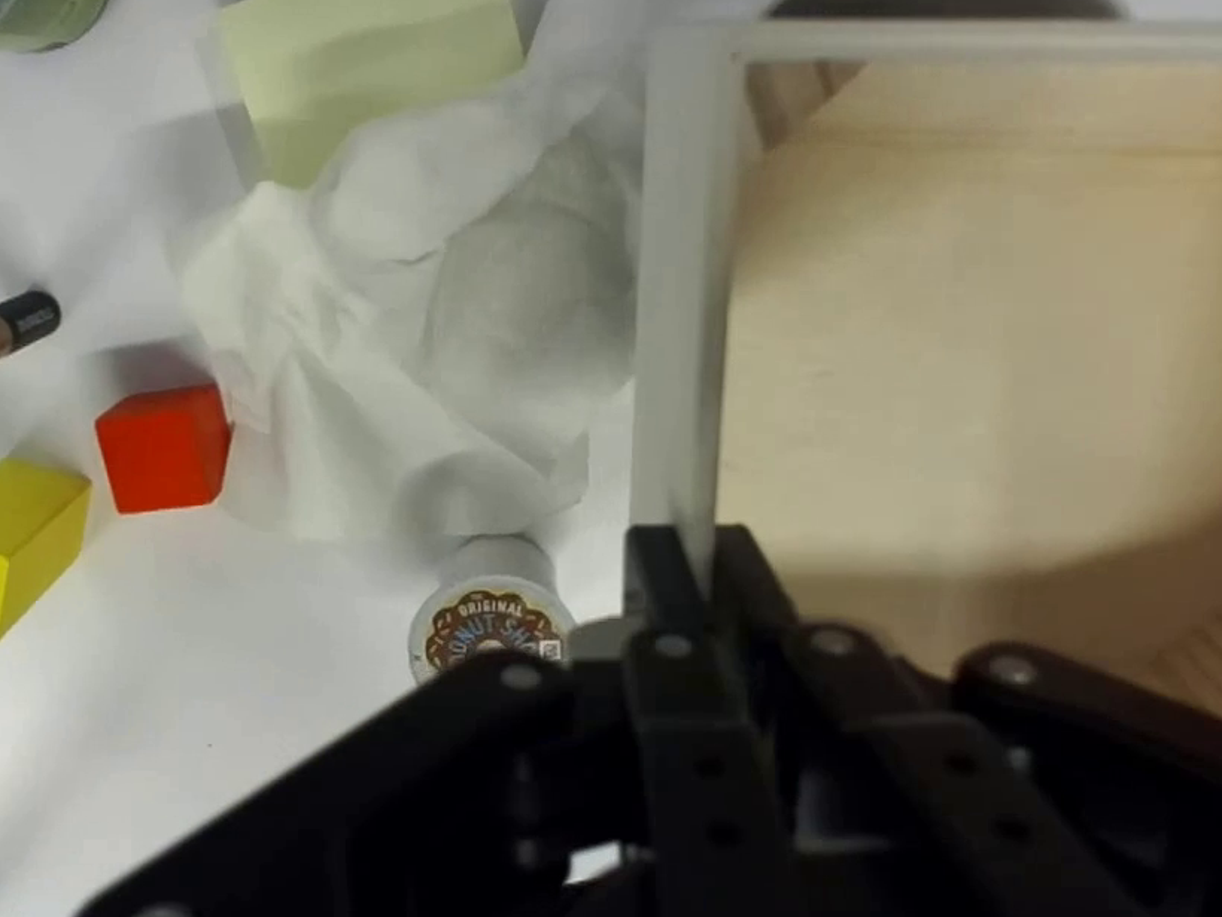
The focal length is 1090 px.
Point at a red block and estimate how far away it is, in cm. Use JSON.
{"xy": [161, 428], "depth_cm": 30.3}
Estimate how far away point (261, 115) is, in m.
0.29
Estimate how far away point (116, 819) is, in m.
0.38
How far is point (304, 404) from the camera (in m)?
0.32
